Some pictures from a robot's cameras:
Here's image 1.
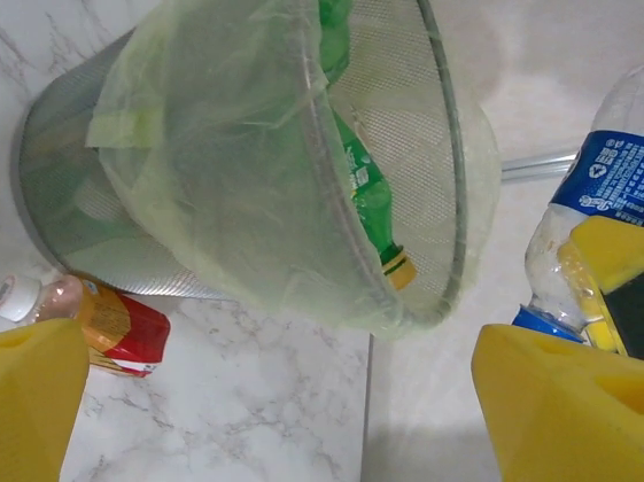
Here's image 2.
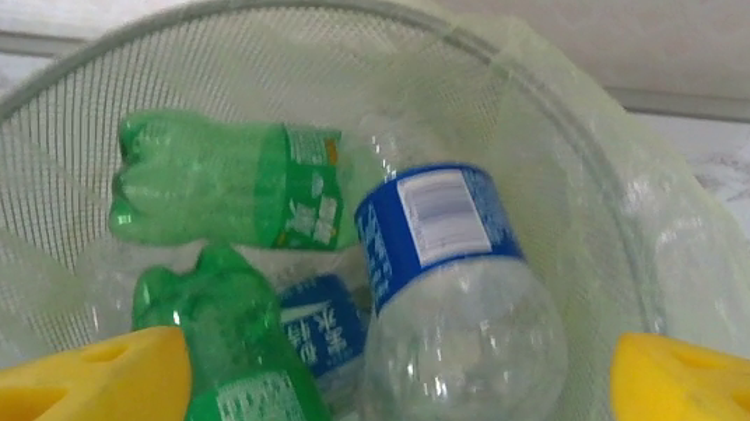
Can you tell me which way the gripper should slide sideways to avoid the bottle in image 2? right
